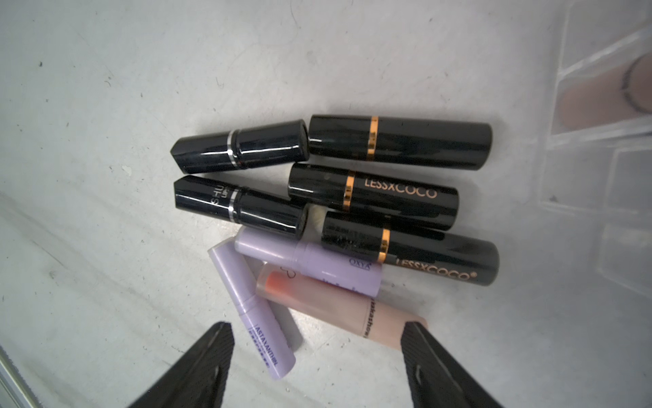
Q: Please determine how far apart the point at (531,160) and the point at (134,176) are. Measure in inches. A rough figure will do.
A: 9 in
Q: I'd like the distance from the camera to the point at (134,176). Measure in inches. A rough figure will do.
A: 6 in
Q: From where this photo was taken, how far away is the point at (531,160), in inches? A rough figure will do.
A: 4 in
